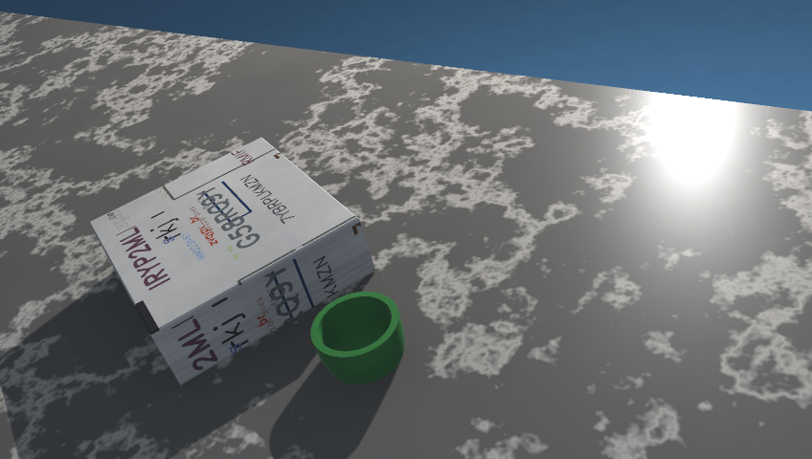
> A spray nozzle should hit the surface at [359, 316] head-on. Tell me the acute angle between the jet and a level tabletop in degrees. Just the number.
6
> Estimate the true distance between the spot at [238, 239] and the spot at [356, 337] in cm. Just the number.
7.6
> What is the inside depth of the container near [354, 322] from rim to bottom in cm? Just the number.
1.7
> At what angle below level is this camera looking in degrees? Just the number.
36
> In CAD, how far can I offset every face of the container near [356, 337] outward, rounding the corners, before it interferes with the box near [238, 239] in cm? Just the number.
2.5
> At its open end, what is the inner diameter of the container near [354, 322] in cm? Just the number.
3.2
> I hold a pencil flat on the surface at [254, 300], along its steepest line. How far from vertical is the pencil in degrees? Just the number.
0
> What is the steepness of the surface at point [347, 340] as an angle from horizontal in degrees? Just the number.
1
